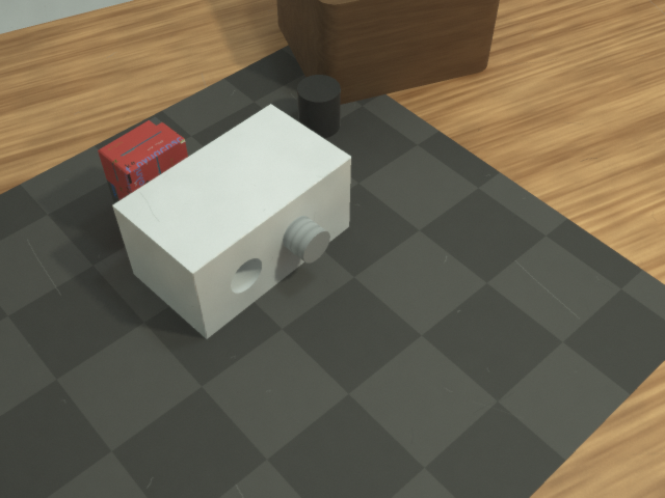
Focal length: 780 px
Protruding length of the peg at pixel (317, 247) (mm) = 16 mm
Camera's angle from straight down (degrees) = 40°
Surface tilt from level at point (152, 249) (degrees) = 90°
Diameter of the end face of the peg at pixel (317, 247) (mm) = 20 mm
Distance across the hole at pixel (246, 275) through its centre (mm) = 22 mm
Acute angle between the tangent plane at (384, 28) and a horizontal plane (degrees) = 90°
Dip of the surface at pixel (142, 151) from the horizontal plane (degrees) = 0°
